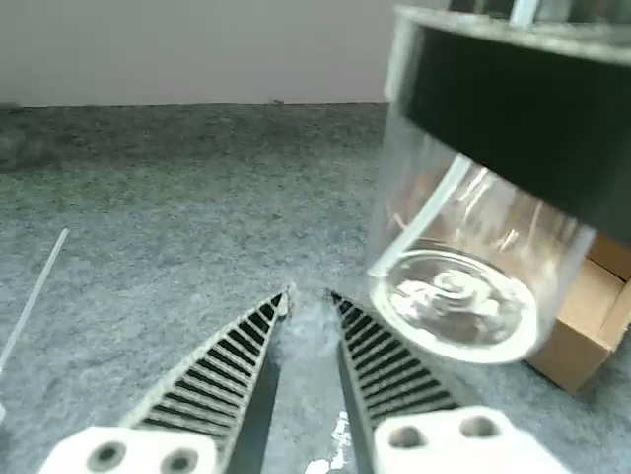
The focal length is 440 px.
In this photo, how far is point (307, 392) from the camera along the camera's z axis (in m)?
0.229

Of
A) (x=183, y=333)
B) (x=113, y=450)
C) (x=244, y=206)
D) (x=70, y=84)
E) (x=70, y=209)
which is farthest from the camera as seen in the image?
(x=70, y=84)

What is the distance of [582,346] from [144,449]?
23.6cm

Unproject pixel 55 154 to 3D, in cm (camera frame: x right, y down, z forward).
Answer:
(-20.4, -6.5, 35.1)

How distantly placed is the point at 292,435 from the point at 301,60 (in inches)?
14.63

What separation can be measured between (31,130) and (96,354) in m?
0.242

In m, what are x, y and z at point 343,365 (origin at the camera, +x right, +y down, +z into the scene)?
(0.007, 0.031, 0.106)

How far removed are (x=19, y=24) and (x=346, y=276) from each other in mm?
329

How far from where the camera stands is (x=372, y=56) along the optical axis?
0.487 meters

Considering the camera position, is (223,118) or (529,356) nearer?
(529,356)

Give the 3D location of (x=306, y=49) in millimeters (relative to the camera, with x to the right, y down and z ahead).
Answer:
(-9, -190, 455)

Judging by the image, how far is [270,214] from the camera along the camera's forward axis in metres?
0.342

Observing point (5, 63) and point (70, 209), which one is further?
point (5, 63)

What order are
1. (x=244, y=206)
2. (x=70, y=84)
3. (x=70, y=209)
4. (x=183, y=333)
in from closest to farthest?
(x=183, y=333) → (x=70, y=209) → (x=244, y=206) → (x=70, y=84)

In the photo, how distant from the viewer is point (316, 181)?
1.286 feet

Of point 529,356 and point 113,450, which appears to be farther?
point 529,356

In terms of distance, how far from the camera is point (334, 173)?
1.340 ft

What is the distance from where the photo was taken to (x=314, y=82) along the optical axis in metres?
0.481

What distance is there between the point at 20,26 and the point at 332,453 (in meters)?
0.394

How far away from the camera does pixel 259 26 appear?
424 mm

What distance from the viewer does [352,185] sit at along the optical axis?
1.308 ft

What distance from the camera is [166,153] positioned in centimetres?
38.1

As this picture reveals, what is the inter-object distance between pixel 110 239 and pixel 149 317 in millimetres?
72
